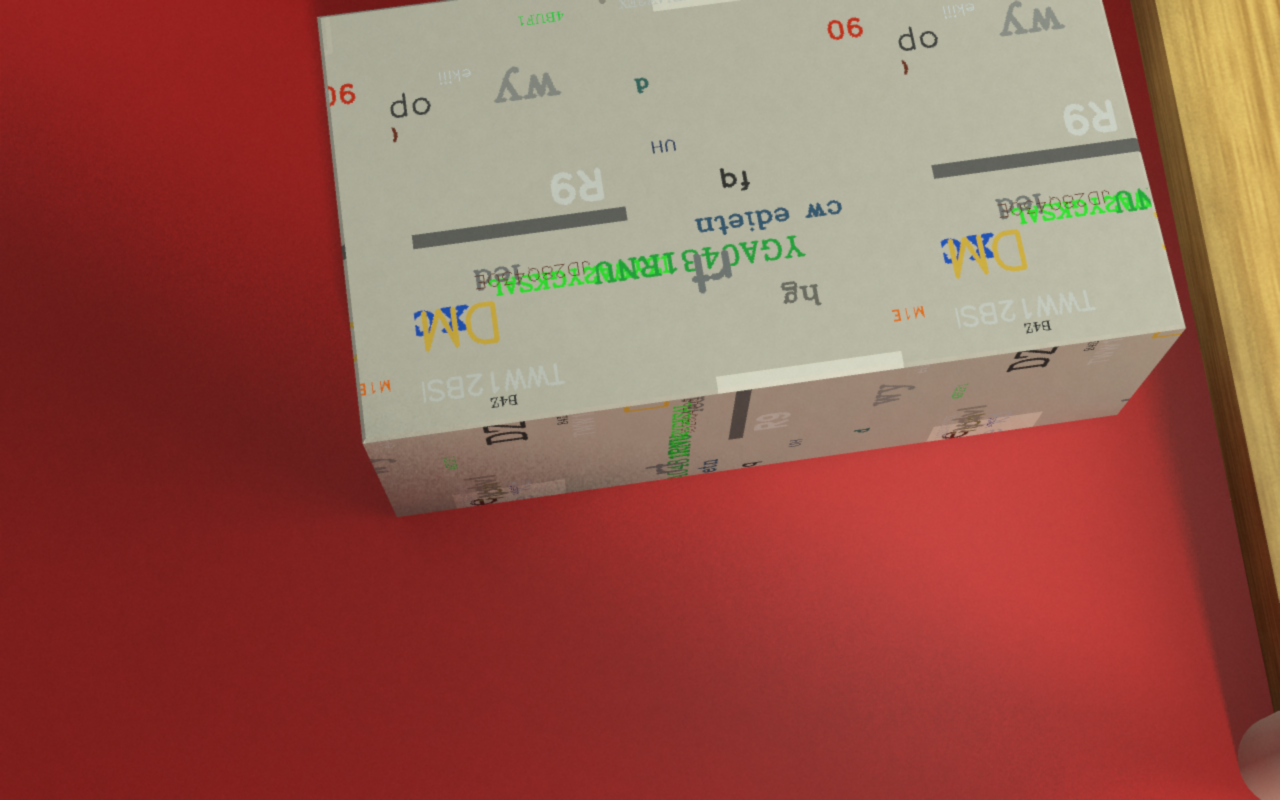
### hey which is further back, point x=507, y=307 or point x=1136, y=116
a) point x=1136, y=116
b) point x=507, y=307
a

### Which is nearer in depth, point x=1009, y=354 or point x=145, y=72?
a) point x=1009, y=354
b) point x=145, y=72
a

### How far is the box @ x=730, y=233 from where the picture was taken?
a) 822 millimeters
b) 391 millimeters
b

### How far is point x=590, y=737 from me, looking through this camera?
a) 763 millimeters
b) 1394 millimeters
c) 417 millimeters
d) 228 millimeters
c

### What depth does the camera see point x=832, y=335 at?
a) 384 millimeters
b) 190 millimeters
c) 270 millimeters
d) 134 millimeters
a

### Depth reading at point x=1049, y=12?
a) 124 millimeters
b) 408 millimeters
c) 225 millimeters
b

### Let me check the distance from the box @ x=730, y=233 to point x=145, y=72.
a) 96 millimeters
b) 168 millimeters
b

